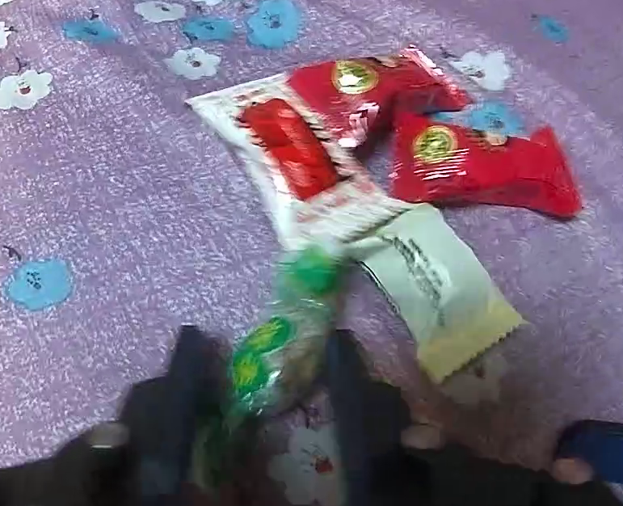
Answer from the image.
Query: Is the green candy at <284, 349> farther from the camera than the spot at <252, 135>, or is it the other way around? Write "None" for anything that's not in the picture.
Result: the spot at <252, 135>
Query: Give me the depth of the spot at <214, 403>. [mm]
Result: 111 mm
Query: Report the point-to-point distance between the spot at <418, 6> and the spot at <136, 96>. [mm]
Result: 140 mm
Query: At which pixel can you see any red packets, and how far away, in mm? Write "None" for anything that's not in the picture.
Result: <433, 143>, 156 mm
